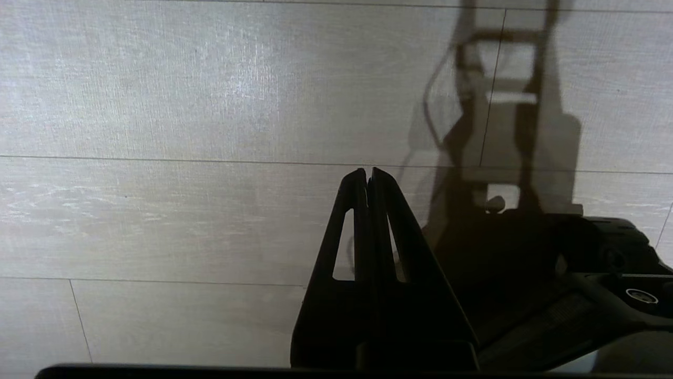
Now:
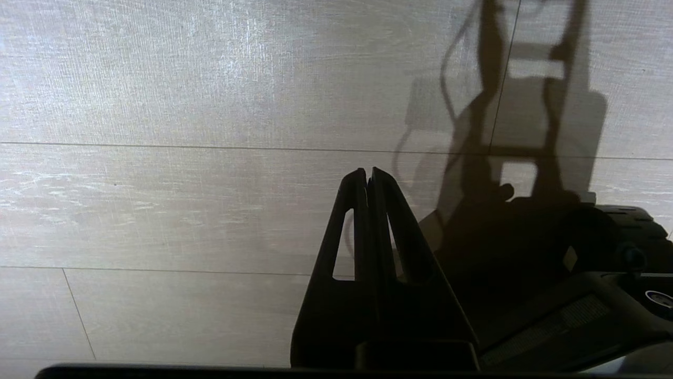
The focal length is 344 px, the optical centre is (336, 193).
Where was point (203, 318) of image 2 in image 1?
[204, 330]
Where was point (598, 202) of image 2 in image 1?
[585, 213]
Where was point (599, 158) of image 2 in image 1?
[583, 171]
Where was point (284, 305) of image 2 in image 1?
[284, 317]
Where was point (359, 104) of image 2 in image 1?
[358, 121]
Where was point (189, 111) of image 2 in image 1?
[199, 127]
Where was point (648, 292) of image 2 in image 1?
[628, 290]
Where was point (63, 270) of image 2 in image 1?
[70, 281]
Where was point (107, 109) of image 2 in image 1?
[123, 125]
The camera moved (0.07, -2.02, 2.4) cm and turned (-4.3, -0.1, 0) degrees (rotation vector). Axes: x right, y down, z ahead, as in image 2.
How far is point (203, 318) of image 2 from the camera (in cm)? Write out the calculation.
Match in image 1: (204, 330)
Lens distortion: small
With the camera's turn undone = (204, 330) rotated by (4.3, 0.1, 0) degrees = (208, 301)
Shift in y = 301 - 318 = -17 px
Pixels from centre = 301 - 193 = 108 px
Depth = (focal length * move down - pixels from centre * move ahead) / shift = (344 * (-2.02) - 108 * 2.4) / (-17) = (-694.88 - 259.2) / (-17) = -954.08 / (-17) = 56.1 cm
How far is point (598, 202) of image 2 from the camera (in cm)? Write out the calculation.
Match in image 1: (585, 213)
Lens distortion: small
With the camera's turn undone = (585, 213) rotated by (4.3, 0.1, 0) degrees = (586, 187)
Shift in y = 187 - 202 = -15 px
Pixels from centre = 187 - 193 = -6 px
Depth = (focal length * move down - pixels from centre * move ahead) / shift = (344 * (-2.02) - (-6) * 2.4) / (-15) = (-694.88 - (-14.4)) / (-15) = -680.48 / (-15) = 45.4 cm
